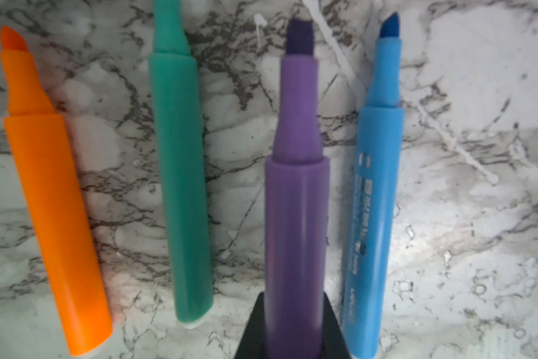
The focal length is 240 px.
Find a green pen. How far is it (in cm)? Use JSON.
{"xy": [172, 64], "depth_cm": 7.7}
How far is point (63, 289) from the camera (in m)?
0.10
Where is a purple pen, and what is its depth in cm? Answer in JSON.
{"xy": [293, 329], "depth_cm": 5.7}
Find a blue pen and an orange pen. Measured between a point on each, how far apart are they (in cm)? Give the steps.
Blue pen: pixel (381, 115), depth: about 7.8 cm
Orange pen: pixel (34, 124), depth: about 8.4 cm
Gap across the image: about 11.7 cm
Depth gap = 8.4 - 7.8 = 0.6 cm
Straight-line distance = sqrt(gap across the image^2 + depth gap^2) = sqrt(11.7^2 + 0.6^2) = 11.7 cm
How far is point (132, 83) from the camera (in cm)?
9.0
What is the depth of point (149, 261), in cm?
10.8
